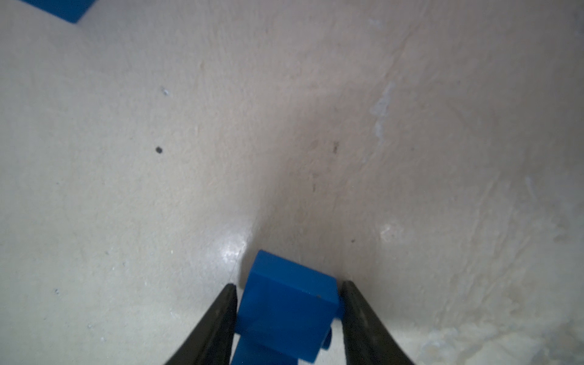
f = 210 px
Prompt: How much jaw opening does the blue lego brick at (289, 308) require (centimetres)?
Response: 3.9 cm

